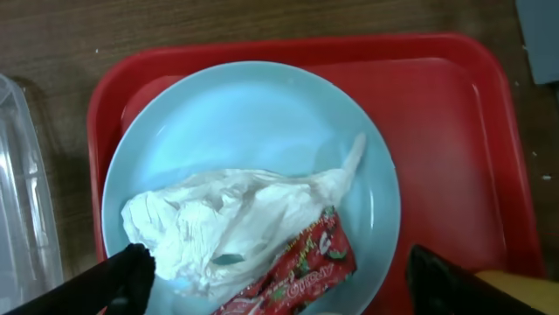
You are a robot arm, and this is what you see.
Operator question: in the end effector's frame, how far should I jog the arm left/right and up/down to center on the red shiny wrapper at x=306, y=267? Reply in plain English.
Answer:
You'd move 0.016m to the right and 0.056m down.
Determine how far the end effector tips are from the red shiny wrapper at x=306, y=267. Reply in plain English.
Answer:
About 0.075m straight-line.
